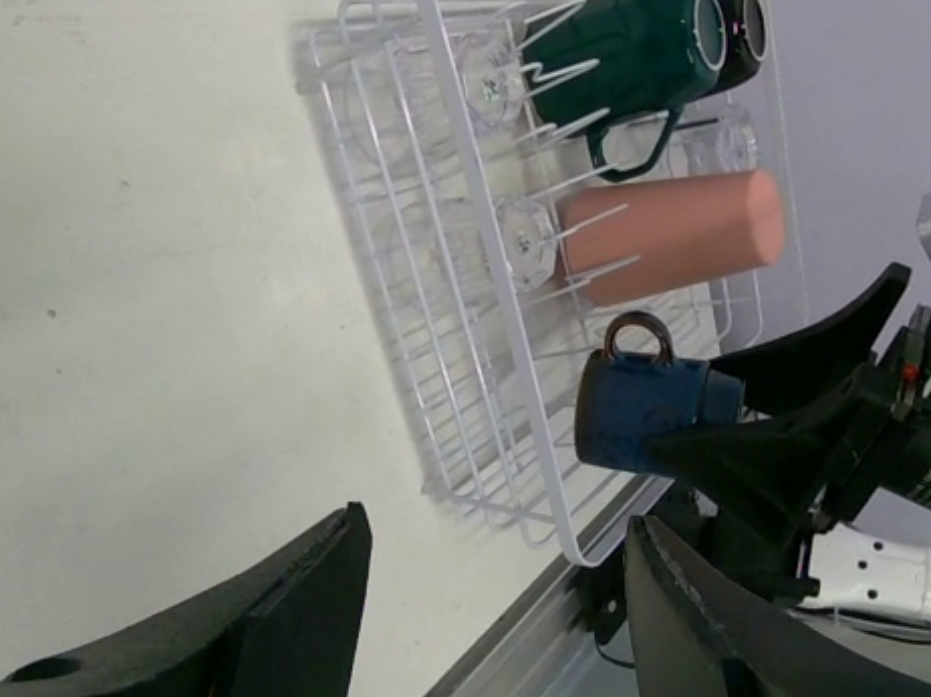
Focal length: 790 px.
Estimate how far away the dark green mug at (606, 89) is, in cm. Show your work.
Physical size ≈ 12.2 cm
Edges: (538, 112), (725, 49)
Size in pixels = √((725 − 538)² + (112 − 49)²) = 197 px
Distance from the camera = focal length × physical size ÷ size in pixels = 790 × 12.2 ÷ 197 = 48.9 cm
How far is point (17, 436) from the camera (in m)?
0.299
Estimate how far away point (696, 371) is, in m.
0.393
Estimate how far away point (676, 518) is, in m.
0.690
